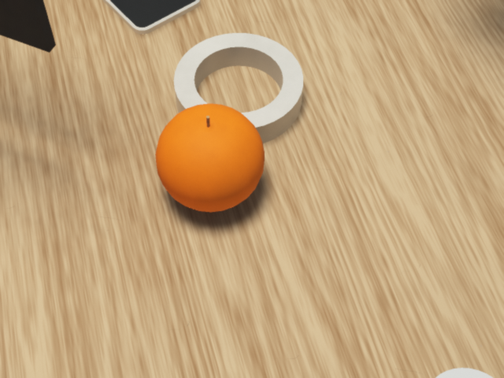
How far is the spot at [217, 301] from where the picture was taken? The depth is 55.9cm.
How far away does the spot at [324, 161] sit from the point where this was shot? 63.2cm from the camera.
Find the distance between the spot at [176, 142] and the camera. Estimated at 55.3cm.
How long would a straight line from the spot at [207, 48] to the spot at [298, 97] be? Roughly 9.7cm.
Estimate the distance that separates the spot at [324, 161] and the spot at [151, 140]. 14.6cm
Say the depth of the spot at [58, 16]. 72.7cm.
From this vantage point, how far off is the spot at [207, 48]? Roughly 67.1cm.
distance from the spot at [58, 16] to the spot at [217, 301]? It comes to 33.9cm.
